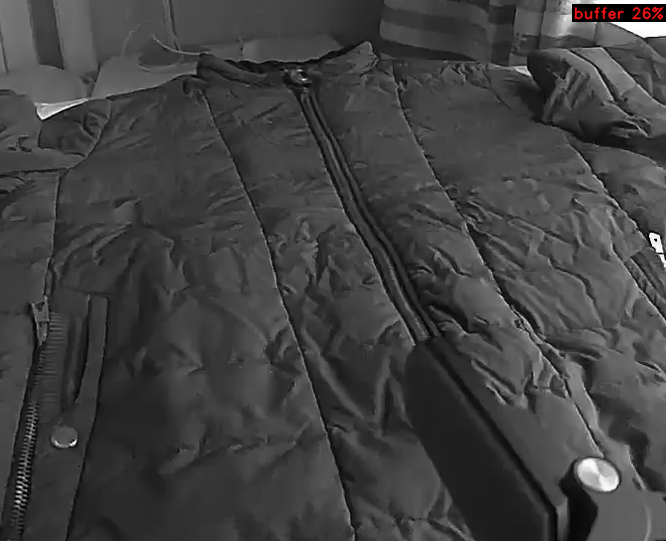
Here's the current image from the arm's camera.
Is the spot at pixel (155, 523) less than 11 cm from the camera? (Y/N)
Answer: N
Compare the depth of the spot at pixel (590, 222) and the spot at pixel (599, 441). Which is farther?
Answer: The spot at pixel (590, 222).
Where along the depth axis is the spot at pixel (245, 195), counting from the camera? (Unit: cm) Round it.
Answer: Somewhere near 41 cm.
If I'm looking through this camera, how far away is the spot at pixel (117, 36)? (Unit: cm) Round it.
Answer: That's 119 cm.
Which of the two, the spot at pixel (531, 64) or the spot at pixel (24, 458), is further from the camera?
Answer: The spot at pixel (531, 64).
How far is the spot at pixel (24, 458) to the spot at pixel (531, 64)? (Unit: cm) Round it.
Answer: Roughly 55 cm.
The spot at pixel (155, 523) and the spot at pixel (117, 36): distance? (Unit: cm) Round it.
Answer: Estimated: 122 cm.
